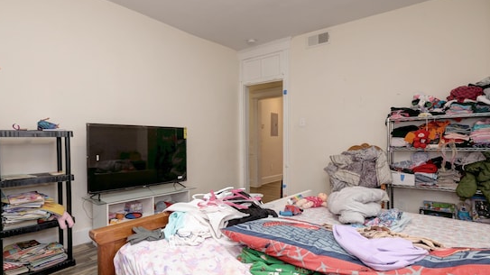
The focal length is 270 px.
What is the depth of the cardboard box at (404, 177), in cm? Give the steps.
Edges: (391, 177), (415, 179)
True size ~ 25.9 cm
Size in pixels = sqrt((415 - 391)**2 + (179 - 177)**2) = 24 px
Distance from the camera = focal length * true size / size in pixels = 270 * 25.9 / 24 = 291.4 cm
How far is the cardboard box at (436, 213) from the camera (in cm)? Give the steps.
Edges: (419, 210), (453, 215)
True size ~ 37.3 cm
Size in pixels = sqrt((453 - 419)**2 + (215 - 210)**2) = 34 px
Distance from the camera = focal length * true size / size in pixels = 270 * 37.3 / 34 = 296.2 cm
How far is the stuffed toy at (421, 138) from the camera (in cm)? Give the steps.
Edges: (421, 128), (421, 148)
True size ~ 21.6 cm
Size in pixels = 148 - 128 = 20 px
Distance from the camera = focal length * true size / size in pixels = 270 * 21.6 / 20 = 291.6 cm
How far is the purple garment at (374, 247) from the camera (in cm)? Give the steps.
Edges: (331, 230), (428, 253)
True size ~ 35.4 cm
Size in pixels = sqrt((428 - 331)**2 + (253 - 230)**2) = 100 px
Distance from the camera = focal length * true size / size in pixels = 270 * 35.4 / 100 = 95.6 cm
